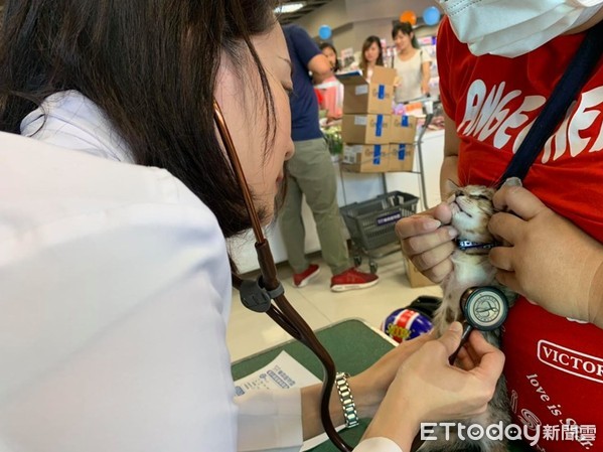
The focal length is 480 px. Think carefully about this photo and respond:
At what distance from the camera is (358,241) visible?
302 cm

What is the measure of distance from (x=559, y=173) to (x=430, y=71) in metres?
4.08

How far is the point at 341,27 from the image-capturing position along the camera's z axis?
33.8ft

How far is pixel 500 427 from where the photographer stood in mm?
786

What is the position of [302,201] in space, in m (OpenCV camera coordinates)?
(0.01, -0.15, 3.03)

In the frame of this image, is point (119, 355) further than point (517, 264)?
No

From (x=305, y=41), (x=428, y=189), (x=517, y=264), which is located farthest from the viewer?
(x=428, y=189)

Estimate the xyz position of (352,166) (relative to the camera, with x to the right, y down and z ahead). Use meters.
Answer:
(0.32, -0.37, 2.96)

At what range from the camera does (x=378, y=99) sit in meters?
2.77

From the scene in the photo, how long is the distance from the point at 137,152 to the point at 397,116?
2621 millimetres

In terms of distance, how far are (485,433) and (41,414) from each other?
702 mm

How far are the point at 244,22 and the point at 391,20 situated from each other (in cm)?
844

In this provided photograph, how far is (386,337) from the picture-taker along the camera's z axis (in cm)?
120

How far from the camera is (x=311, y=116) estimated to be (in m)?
2.67

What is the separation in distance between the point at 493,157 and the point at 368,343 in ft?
2.03

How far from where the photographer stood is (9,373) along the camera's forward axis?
0.34 m

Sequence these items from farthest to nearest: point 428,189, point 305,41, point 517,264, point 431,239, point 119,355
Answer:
point 428,189 → point 305,41 → point 431,239 → point 517,264 → point 119,355

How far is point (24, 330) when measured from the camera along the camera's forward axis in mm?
333

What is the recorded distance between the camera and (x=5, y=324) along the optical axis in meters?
0.33

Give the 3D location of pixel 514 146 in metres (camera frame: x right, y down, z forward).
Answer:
(0.31, -0.11, 0.69)

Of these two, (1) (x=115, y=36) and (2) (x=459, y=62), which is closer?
(1) (x=115, y=36)

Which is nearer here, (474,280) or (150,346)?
(150,346)

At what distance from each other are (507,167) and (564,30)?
19cm
